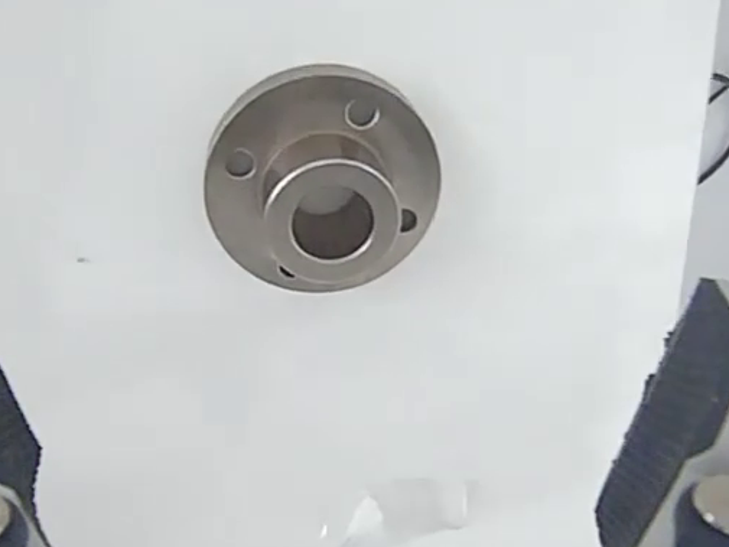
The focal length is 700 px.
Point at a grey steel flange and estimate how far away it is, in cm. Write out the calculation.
Position in the image: (319, 159)
Endpoints: (205, 178), (439, 178)
Span in the image = 439 - 205 = 234 px
True span ≈ 5.3 cm
Distance from the camera = focal length × true span / span in the image = 700 × 5.3 / 234 = 15.9 cm
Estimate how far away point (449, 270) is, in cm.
18.6
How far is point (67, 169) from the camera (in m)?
0.16
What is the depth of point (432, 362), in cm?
20.4
